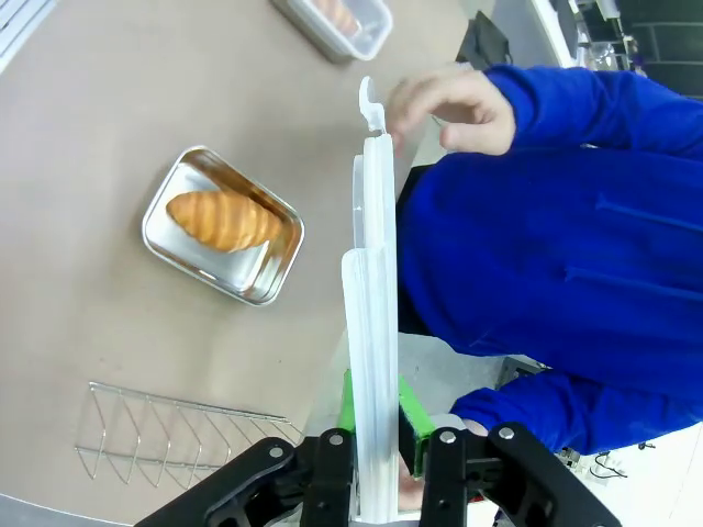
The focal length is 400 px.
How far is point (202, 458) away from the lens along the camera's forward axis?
0.477 meters

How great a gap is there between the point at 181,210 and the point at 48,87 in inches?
8.46

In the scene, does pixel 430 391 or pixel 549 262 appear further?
pixel 430 391

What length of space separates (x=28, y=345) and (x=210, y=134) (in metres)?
0.325

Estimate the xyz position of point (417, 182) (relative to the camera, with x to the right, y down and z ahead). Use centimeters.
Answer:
(11.6, -15.9, 67.7)

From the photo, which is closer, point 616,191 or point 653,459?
point 616,191

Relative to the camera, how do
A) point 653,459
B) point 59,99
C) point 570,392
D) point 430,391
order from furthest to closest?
point 653,459
point 430,391
point 570,392
point 59,99

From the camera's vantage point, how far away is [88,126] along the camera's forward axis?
0.343m

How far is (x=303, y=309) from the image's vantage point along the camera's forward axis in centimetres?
57.5

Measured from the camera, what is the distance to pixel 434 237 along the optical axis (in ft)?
1.971

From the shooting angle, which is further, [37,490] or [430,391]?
[430,391]

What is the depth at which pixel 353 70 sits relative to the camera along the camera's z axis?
23.15 inches

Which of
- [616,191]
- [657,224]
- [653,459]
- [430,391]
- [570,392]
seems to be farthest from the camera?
[653,459]

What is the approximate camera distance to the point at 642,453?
324.4 cm

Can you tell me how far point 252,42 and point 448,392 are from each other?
2621 millimetres

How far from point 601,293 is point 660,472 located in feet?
14.929

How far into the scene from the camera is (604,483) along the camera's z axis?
336.6 cm

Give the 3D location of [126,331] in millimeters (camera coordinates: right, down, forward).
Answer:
(-255, 65, 400)

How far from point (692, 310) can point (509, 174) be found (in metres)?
0.318

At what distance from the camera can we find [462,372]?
2767 mm

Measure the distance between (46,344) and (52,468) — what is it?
155 mm

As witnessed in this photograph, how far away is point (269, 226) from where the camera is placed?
0.482 m

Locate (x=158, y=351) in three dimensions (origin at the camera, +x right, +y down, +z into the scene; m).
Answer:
(-0.229, 0.093, 0.430)
